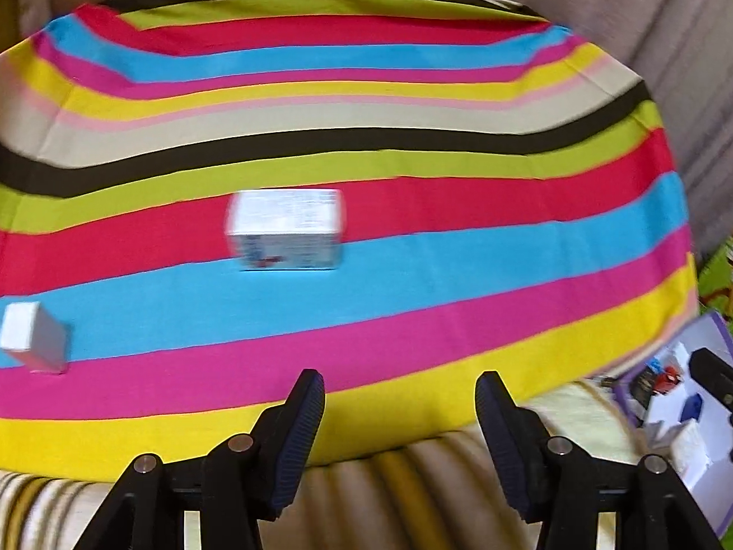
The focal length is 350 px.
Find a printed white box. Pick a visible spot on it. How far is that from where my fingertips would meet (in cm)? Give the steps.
Where the fingertips would meet: pixel (397, 376), depth ≈ 13.1 cm
Printed white box: pixel (286, 229), depth ≈ 19.6 cm
Ahead = object depth - fingertip depth = 19.6 - 13.1 = 6.5 cm
Right of the fingertips ≈ -6.6 cm
Down from the fingertips ≈ -6.9 cm
Total distance = √(ahead² + right² + down²) = √(6.5² + (-6.6)² + (-6.9)²) = 11.6 cm
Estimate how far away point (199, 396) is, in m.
0.170
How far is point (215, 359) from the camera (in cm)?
18.4
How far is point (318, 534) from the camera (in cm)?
11.6
